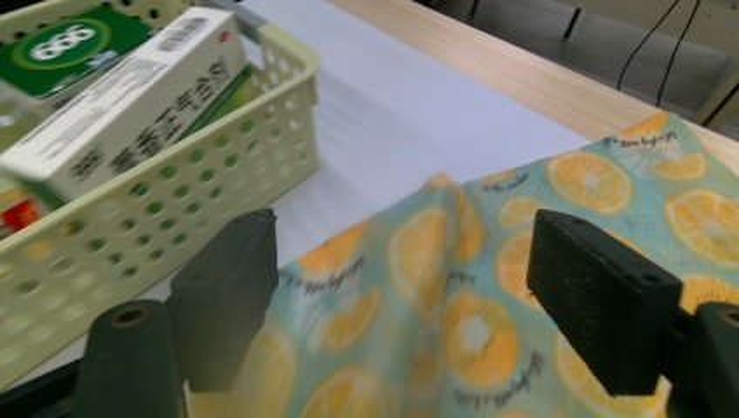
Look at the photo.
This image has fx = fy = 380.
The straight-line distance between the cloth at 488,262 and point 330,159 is 13.4 centimeters.
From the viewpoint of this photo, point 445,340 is 18.9 centimeters away.
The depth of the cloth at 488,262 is 21.0 centimeters.
